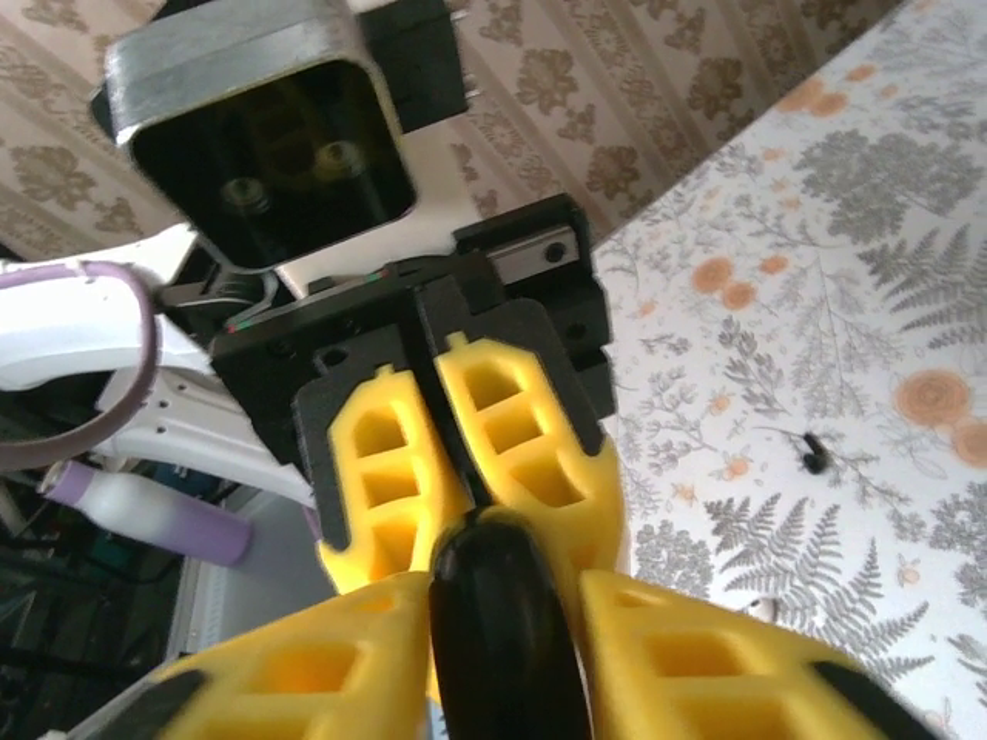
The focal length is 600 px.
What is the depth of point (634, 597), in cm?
8.0
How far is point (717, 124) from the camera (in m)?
0.698
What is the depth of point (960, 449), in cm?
36.2
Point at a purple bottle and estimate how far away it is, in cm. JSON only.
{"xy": [154, 518], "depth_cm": 75.5}
